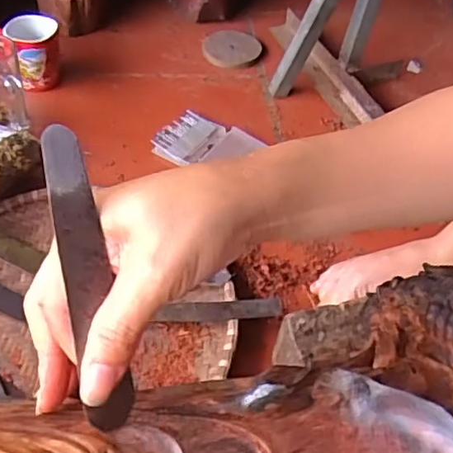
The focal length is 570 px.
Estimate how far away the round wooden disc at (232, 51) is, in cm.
96.0
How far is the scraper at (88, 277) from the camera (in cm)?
24.8
